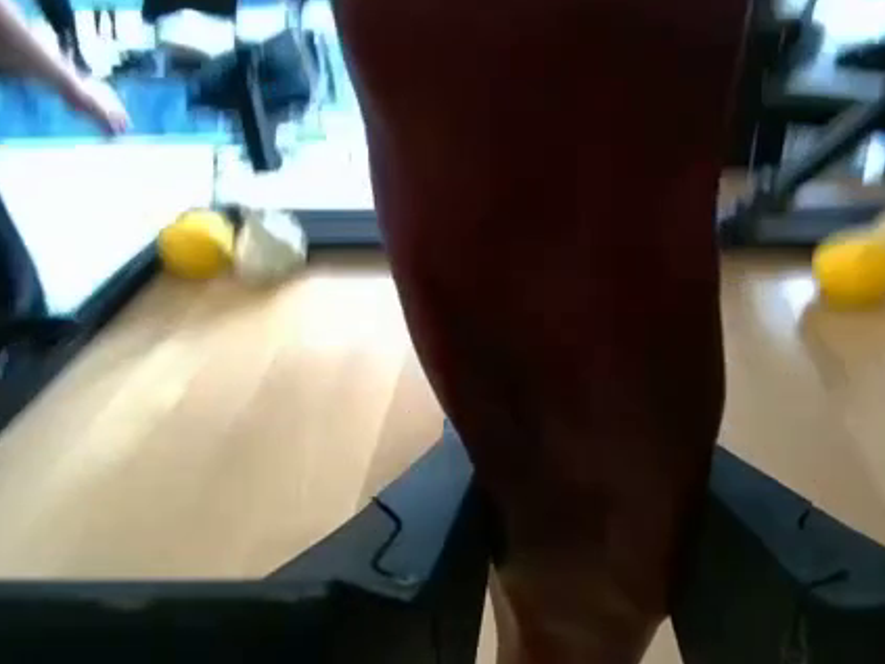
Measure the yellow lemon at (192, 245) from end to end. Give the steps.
Physical span ≈ 6.2 cm
Opposite edges: (157, 245), (233, 245)
Apparent span = 233 − 157 = 76 px
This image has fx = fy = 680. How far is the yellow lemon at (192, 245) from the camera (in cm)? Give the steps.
Depth = focal length × physical span / apparent span = 680 × 6.2 / 76 = 55.5 cm
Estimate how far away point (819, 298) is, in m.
0.523
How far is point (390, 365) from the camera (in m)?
0.470
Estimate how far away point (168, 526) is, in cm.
35.6
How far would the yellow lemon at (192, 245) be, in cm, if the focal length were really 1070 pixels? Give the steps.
Depth = focal length × physical span / apparent span = 1070 × 6.2 / 76 = 87.3 cm
